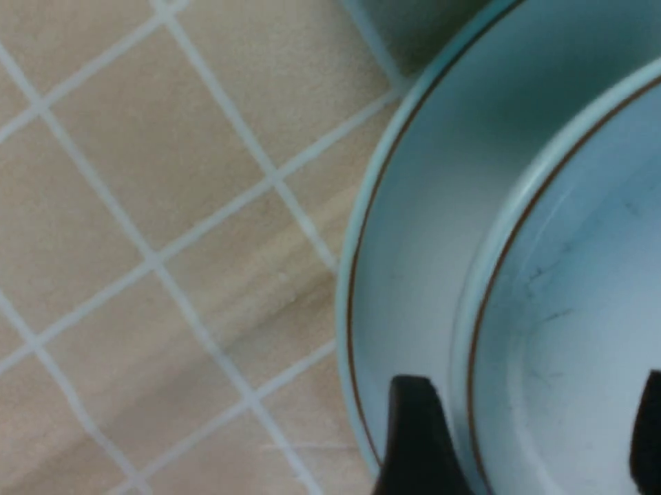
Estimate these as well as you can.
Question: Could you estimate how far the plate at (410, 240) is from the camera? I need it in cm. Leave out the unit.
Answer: 15.7

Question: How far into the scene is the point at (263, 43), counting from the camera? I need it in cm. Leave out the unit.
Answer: 15.8

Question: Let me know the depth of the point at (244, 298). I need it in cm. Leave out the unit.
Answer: 16.9

